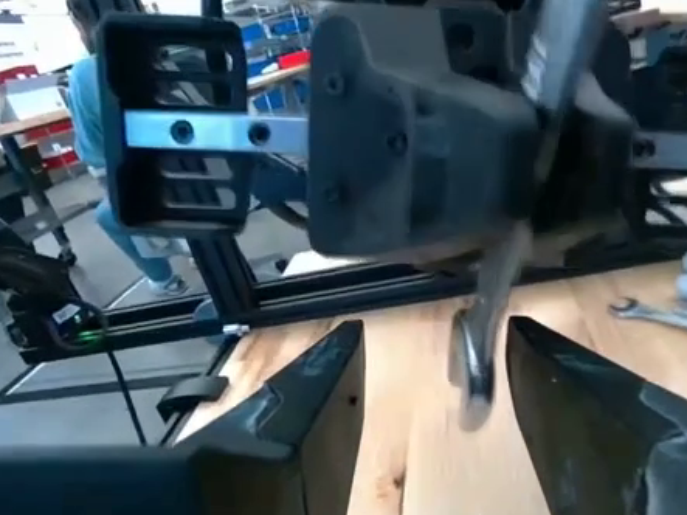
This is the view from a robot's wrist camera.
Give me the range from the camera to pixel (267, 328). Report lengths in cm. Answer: 51.7 cm
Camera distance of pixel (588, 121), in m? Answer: 0.092 m
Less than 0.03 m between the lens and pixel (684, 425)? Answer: No
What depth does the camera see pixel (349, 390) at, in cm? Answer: 9.3 cm
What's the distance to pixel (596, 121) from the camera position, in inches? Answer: 3.6 in
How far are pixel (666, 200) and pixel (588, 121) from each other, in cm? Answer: 6.8 cm
